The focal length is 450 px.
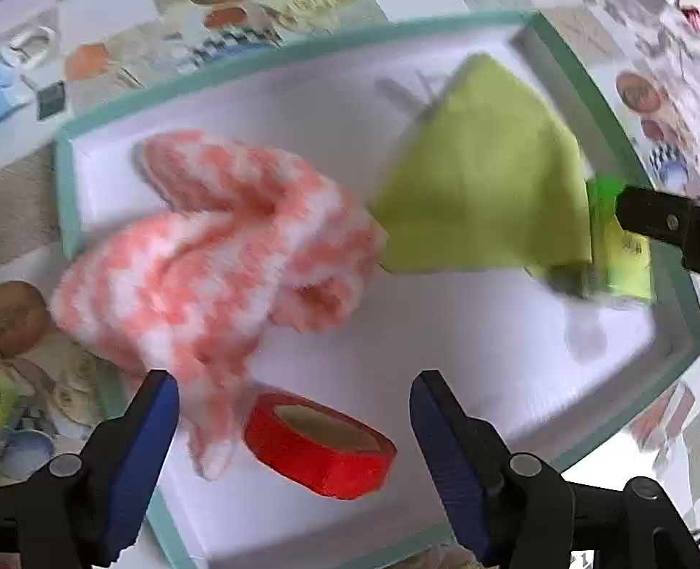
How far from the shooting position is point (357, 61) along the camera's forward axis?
8.75 inches

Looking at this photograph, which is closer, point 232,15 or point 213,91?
point 213,91

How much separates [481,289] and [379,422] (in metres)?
0.079

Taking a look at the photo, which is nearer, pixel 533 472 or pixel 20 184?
pixel 533 472

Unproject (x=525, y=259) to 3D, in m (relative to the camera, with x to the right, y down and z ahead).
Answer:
(0.089, -0.012, 0.213)

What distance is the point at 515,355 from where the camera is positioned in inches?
8.07

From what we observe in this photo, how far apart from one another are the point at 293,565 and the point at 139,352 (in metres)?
0.118

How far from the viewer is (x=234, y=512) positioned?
0.171 meters

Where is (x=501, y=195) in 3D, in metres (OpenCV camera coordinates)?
(0.077, -0.044, 0.212)

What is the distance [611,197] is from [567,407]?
0.359 ft

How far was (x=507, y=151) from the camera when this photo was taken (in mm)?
214

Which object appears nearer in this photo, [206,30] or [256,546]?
[256,546]

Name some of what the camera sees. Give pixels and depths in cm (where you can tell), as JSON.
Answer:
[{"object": "red tape roll", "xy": [319, 444]}, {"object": "folded green cloth", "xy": [489, 180], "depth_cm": 21.2}, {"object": "pink-and-white fuzzy cloth", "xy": [214, 267], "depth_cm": 14.9}, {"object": "green tissue pack", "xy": [620, 253], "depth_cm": 19.8}]

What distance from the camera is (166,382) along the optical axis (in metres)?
0.103

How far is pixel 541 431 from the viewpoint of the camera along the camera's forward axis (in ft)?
0.654

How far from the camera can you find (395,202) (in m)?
0.206

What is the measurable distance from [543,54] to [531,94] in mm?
53

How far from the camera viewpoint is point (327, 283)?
17.0 cm
